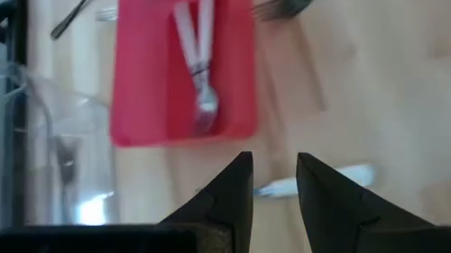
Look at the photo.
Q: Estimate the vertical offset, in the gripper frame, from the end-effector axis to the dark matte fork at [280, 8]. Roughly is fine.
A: Up 5 cm.
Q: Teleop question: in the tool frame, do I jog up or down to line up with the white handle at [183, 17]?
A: Up.
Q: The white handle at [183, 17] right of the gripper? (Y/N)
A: N.
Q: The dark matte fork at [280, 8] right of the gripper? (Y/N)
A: Y.
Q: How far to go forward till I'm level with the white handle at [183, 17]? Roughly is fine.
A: ~25 cm.
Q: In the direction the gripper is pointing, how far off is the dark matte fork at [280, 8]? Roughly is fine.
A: ~22 cm.
